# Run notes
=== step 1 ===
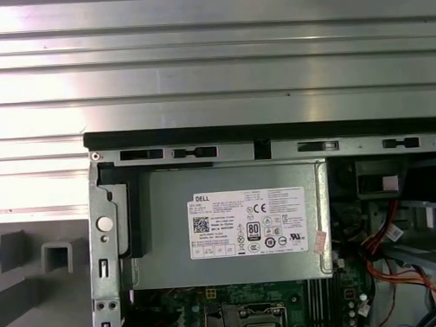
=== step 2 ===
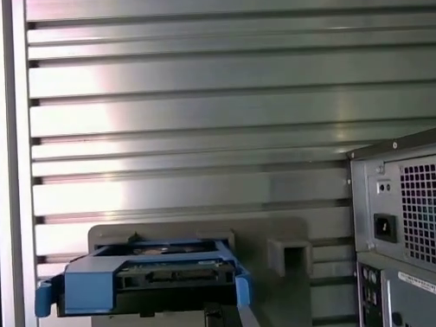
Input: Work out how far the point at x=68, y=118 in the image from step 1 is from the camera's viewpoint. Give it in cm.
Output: 37.7 centimetres
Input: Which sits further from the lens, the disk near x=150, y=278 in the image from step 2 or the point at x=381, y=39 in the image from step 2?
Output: The point at x=381, y=39 in the image from step 2
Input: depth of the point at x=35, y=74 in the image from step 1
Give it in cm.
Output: 37.9 centimetres
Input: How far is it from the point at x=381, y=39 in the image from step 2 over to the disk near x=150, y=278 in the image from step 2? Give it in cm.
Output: 34.2 centimetres
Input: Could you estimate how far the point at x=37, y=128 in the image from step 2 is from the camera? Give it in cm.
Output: 33.9 centimetres
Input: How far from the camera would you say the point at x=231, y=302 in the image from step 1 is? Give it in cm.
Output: 35.0 centimetres
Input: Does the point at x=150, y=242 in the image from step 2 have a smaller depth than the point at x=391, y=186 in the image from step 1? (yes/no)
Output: No
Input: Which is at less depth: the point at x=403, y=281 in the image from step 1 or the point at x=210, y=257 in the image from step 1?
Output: The point at x=210, y=257 in the image from step 1
